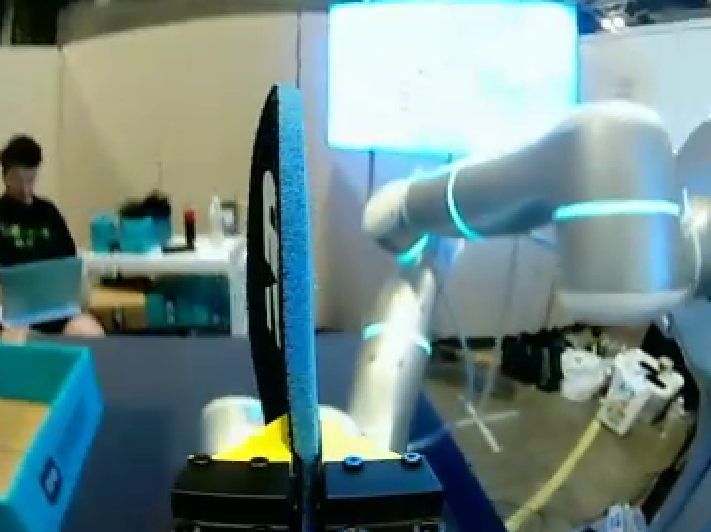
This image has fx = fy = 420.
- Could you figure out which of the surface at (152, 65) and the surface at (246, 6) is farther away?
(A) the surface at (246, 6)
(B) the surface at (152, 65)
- (A)
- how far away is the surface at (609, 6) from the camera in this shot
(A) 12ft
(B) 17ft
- (A)
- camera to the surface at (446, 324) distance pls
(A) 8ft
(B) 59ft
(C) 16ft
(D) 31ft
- (A)
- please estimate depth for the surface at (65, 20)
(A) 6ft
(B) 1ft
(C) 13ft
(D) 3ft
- (C)
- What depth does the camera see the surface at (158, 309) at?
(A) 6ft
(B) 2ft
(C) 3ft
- (A)
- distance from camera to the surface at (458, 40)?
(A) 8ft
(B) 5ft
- (B)
